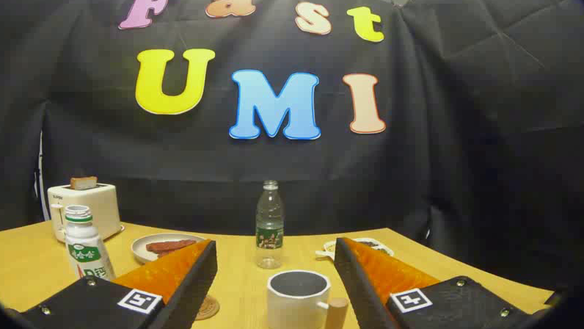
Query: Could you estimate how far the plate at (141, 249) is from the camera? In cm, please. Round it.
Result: Close to 45 cm.
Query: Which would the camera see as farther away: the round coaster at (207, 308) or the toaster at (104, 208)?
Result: The toaster is further.
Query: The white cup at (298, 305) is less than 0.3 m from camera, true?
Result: Yes.
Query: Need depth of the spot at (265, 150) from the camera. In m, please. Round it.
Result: 0.85 m, roughly.
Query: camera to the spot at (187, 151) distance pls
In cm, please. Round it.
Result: Close to 78 cm.
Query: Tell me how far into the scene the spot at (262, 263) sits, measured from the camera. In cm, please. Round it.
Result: 46 cm or so.
